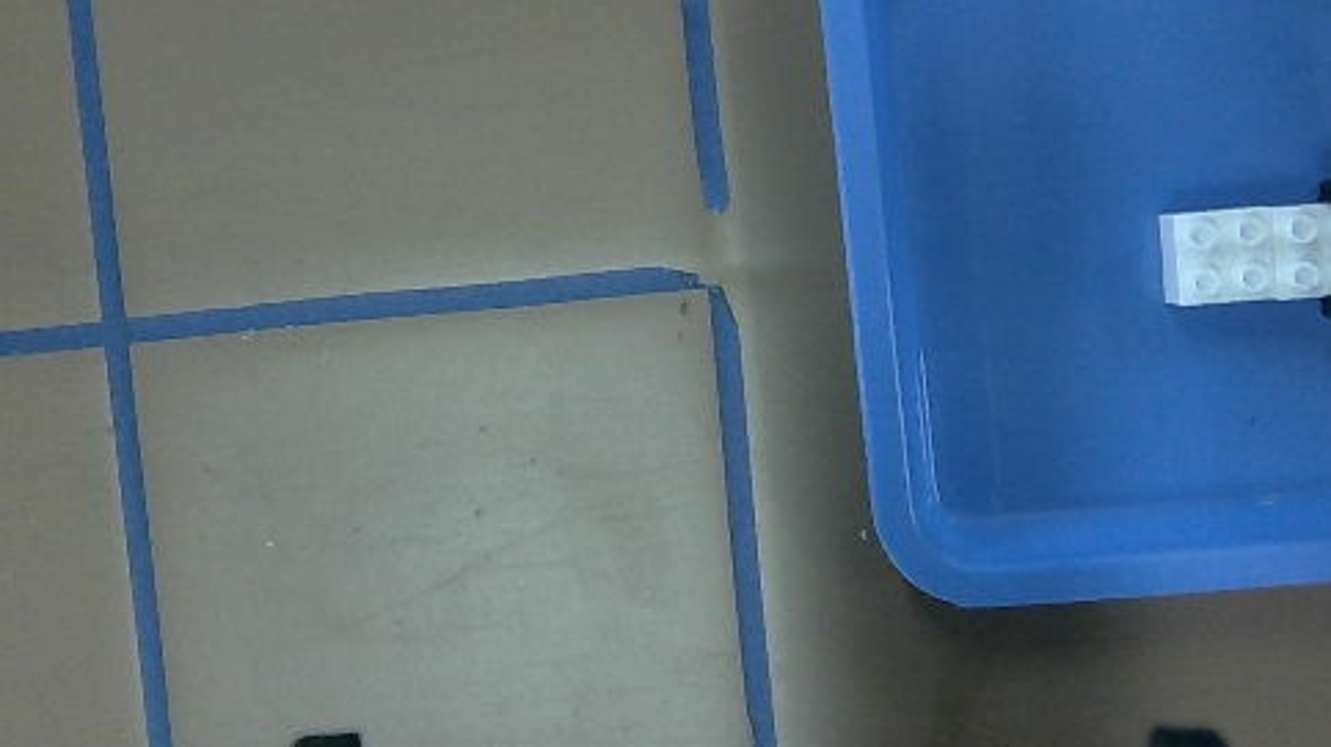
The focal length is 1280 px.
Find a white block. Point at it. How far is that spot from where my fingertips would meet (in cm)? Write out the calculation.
Where the fingertips would meet: at (762, 745), depth ~ 16.0 cm
White block: at (1307, 252), depth ~ 43.4 cm
Ahead = object depth - fingertip depth = 43.4 - 16.0 = 27.4 cm
Right of the fingertips ~ 20.6 cm
Down from the fingertips ~ -6.9 cm
Straight-line distance = sqrt(ahead**2 + right**2 + down**2) = sqrt(27.4**2 + 20.6**2 + (-6.9)**2) = 35.0 cm
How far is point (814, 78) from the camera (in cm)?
46.7
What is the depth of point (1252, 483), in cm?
45.7
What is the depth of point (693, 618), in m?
0.482
